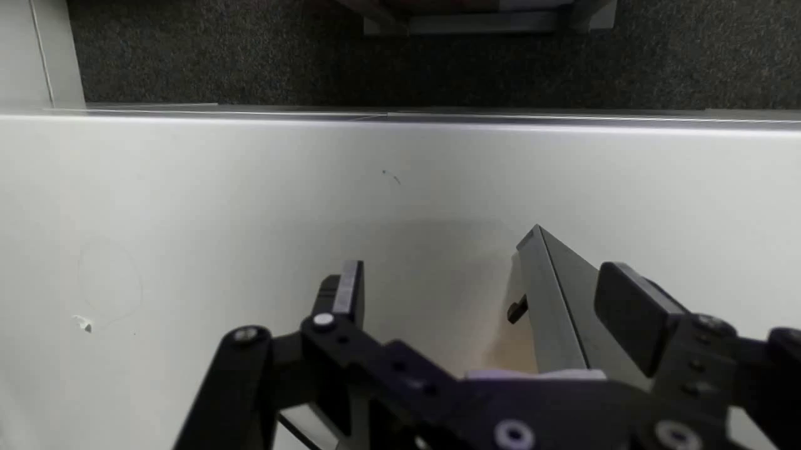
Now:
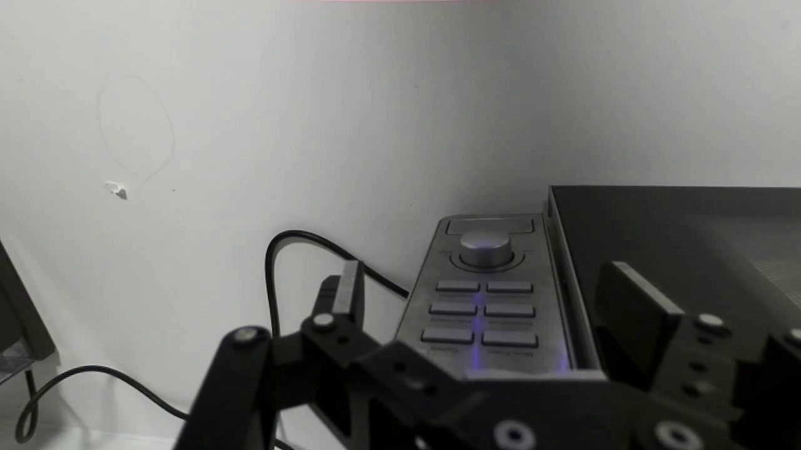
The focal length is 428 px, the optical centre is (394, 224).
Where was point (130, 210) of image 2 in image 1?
[93, 341]
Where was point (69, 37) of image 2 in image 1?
[65, 205]
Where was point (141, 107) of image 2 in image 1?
[118, 267]
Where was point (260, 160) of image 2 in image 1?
[213, 327]
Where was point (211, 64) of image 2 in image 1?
[184, 251]
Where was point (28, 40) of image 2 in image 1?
[28, 198]
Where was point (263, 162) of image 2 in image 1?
[216, 329]
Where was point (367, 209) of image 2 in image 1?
hidden
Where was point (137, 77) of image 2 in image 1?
[119, 246]
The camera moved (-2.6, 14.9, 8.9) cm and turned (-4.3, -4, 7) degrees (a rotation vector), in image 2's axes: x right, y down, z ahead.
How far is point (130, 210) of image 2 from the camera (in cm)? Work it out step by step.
Match in image 1: (93, 341)
Lens distortion: small
Without the rotation = (93, 341) rotated by (4.3, 4, -7) degrees = (154, 335)
Disparity in y = 335 - 210 = 125 px
Pixels from centre = 335 - 224 = 111 px
Depth = (focal length · move down - pixels from centre · move ahead) / disparity = (428 · 14.9 - 111 · 8.9) / 125 = (6377.2 - 987.9) / 125 = 5389.3 / 125 = 43.1 cm
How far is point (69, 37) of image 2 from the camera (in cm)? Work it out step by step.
Match in image 1: (65, 205)
Lens distortion: small
Without the rotation = (65, 205) rotated by (4.3, 4, -7) degrees = (108, 211)
Disparity in y = 211 - 37 = 174 px
Pixels from centre = 211 - 224 = -13 px
Depth = (focal length · move down - pixels from centre · move ahead) / disparity = (428 · 14.9 - (-13) · 8.9) / 174 = (6377.2 - (-115.7)) / 174 = 6492.9 / 174 = 37.3 cm
